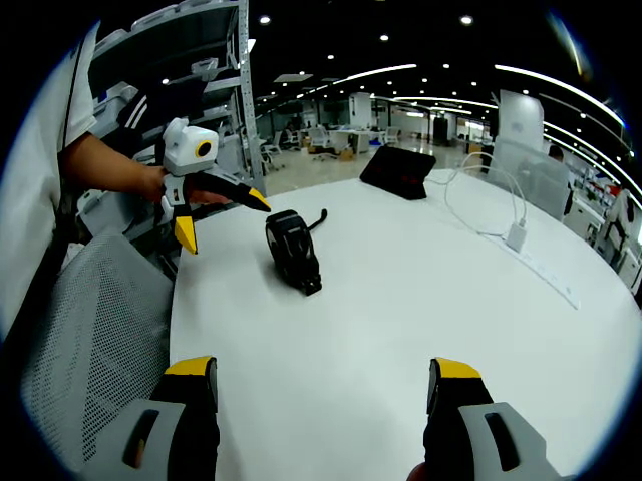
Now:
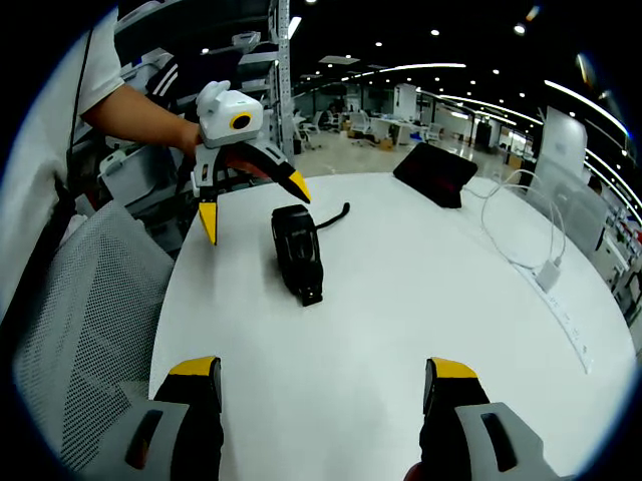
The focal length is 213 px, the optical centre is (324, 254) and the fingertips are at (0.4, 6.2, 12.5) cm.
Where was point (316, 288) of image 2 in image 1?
[315, 278]
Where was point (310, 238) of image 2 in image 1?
[304, 235]
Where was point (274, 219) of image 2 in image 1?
[269, 225]
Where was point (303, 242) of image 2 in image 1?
[299, 238]
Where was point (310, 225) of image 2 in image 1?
[302, 224]
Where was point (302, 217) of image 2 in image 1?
[294, 219]
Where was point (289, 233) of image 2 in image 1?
[286, 232]
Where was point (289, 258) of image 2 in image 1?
[289, 254]
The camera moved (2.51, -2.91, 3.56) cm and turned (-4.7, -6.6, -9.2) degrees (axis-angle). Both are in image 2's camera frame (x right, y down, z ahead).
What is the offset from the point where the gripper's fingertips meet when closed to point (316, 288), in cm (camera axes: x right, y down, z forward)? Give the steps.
Same point in image 1: (315, 278)
Lens distortion: small
Without the rotation = (315, 278) rotated by (4.7, 6.6, 9.2) degrees = (337, 261)
Disparity in y = 261 - 288 = -27 px
Pixels from centre = 261 - 254 = 7 px
Depth = (focal length * move down - pixels from centre * move ahead) / disparity = (213 * (-2.91) - 7 * 3.56) / (-27) = (-619.83 - 24.92) / (-27) = -644.75 / (-27) = 23.9 cm
Right of the camera = (x - centre x) * depth / focal length = (316 - 324) * 23.9 / 213 = -0.9 cm
Down from the camera = (y - centre y) * depth / focal length = (288 - 254) * 23.9 / 213 = 3.8 cm
Offset = (right, down, depth) - fingertips = (-0.9, 3.8, 23.9) - (0.4, 6.2, 12.5) = (-1.3, -2.4, 11.4) cm
Between the fingers? no
